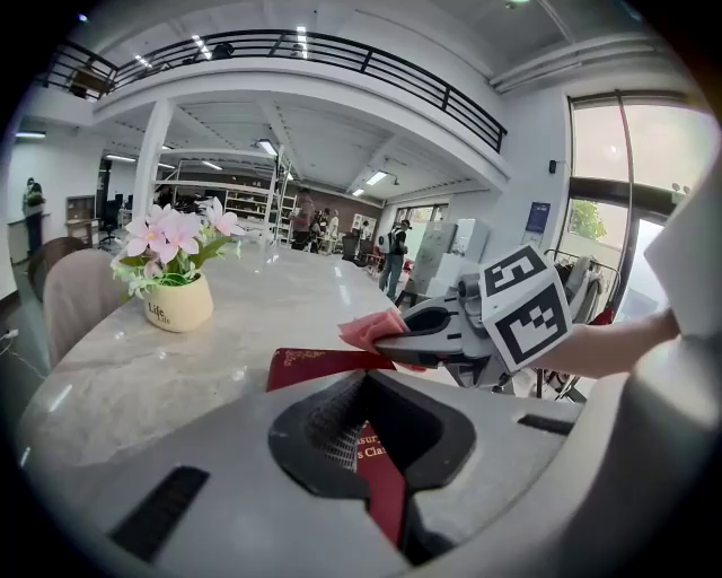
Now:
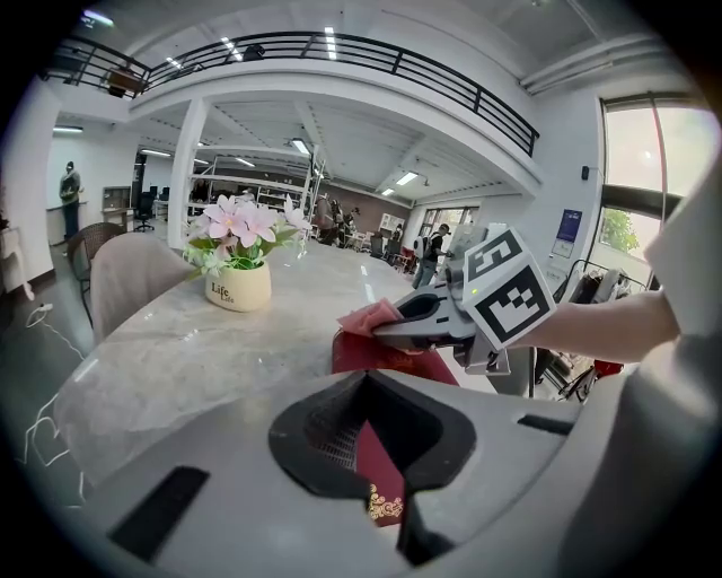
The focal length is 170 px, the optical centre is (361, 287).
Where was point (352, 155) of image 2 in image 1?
[321, 155]
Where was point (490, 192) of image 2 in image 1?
[458, 189]
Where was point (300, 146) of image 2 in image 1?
[268, 147]
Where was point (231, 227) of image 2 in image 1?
[151, 241]
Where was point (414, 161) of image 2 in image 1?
[383, 161]
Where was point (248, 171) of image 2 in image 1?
[215, 174]
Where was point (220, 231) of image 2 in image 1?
[140, 247]
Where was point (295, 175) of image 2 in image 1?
[263, 177]
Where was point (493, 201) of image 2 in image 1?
[462, 198]
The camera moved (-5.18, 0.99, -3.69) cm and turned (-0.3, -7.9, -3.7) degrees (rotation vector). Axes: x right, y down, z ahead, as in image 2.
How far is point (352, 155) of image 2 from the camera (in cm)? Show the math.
Match in image 1: (321, 155)
Lens distortion: too large to triangulate
Estimated depth ~ 357.6 cm
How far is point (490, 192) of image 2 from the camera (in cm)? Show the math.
Match in image 1: (458, 189)
Lens distortion: too large to triangulate
Estimated depth ~ 271.0 cm
